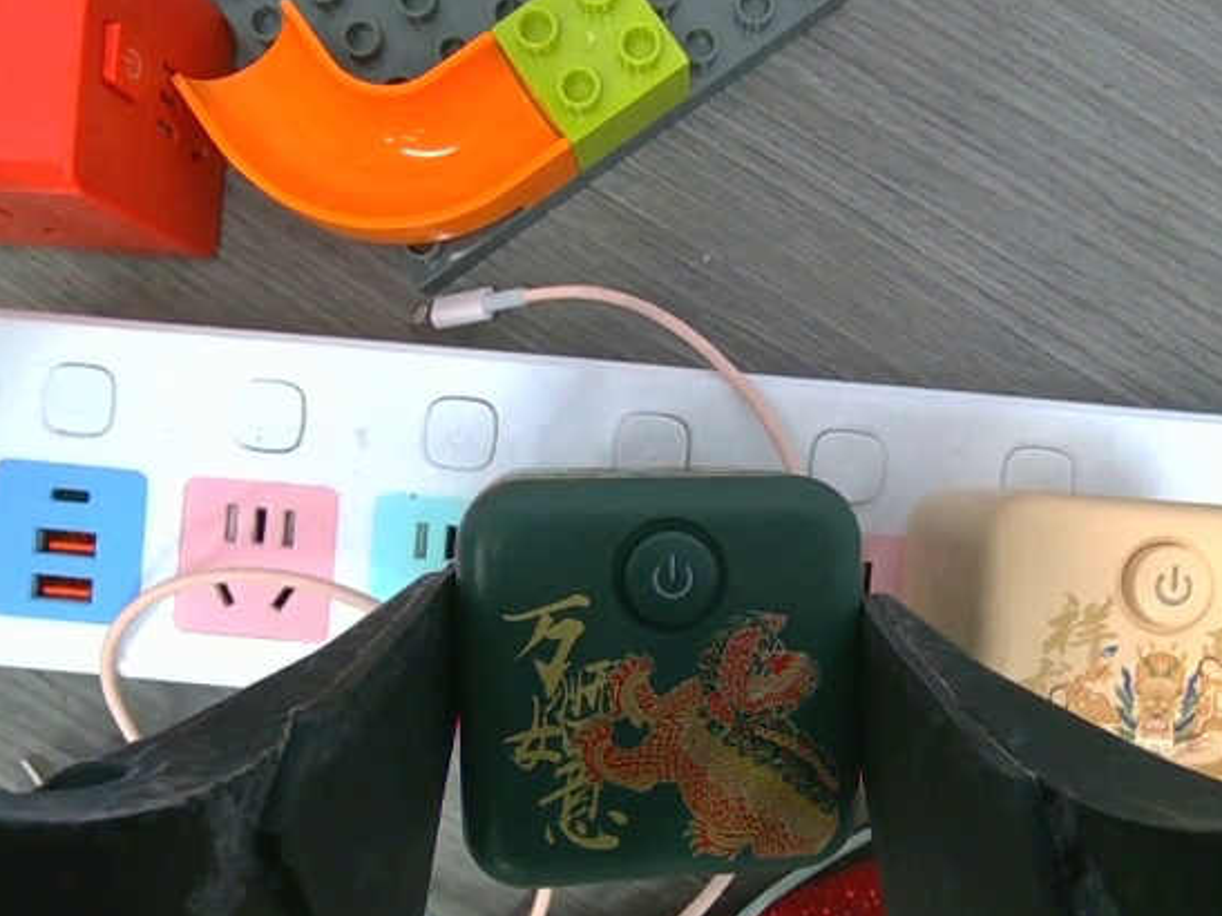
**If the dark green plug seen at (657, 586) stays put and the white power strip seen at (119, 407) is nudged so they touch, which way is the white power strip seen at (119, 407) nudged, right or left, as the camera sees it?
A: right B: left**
A: right

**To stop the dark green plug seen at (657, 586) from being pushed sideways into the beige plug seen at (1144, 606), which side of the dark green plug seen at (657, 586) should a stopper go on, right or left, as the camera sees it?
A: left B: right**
B: right

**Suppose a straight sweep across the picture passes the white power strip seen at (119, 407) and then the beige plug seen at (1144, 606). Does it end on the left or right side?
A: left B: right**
B: right

